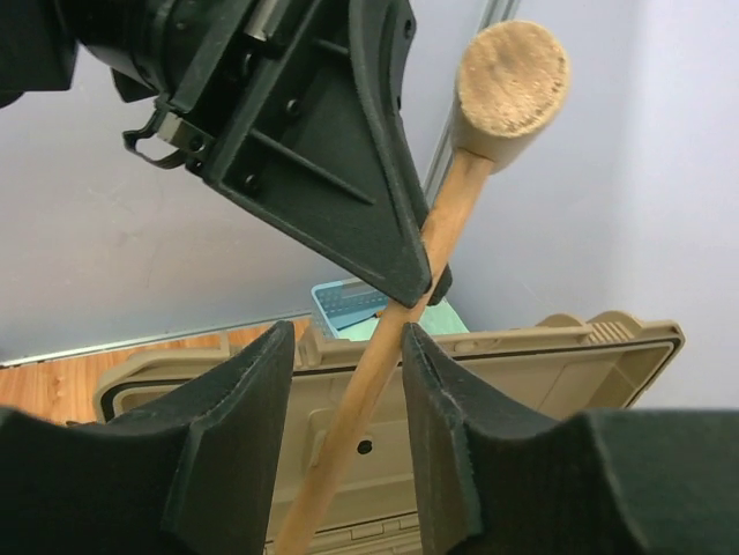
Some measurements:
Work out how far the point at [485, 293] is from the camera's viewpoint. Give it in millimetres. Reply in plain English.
Looks like 755 mm.
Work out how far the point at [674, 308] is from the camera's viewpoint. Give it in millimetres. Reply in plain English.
Looks like 487 mm.
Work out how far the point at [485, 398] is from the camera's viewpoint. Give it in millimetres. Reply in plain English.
Looks like 84 mm.
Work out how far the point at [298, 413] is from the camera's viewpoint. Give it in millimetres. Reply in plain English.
Looks like 348 mm.
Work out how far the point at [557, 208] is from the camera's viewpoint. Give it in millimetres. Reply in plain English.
Looks like 608 mm.
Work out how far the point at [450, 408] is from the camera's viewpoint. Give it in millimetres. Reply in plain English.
Looks like 78 mm.
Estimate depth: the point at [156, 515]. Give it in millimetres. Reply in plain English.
It's 57 mm away.
